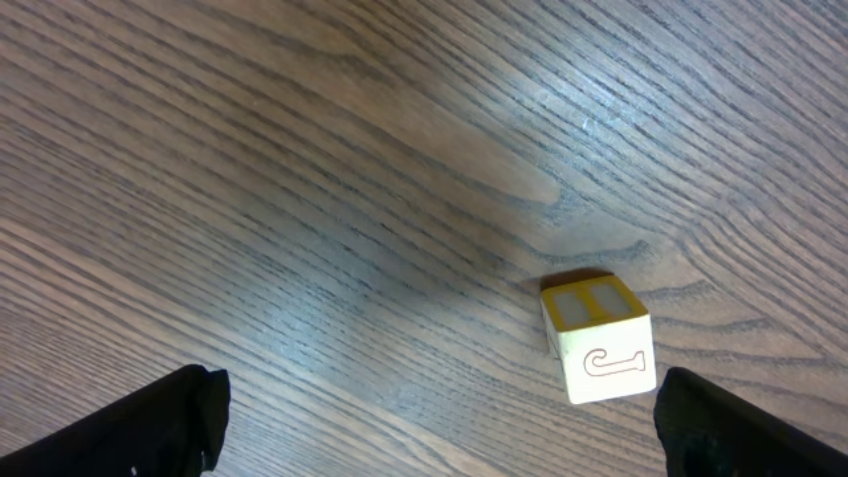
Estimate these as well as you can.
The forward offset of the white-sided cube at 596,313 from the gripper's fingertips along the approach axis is 48 mm.
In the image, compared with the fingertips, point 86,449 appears lower.
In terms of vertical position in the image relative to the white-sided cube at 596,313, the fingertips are further down.
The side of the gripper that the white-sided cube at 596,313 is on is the right.
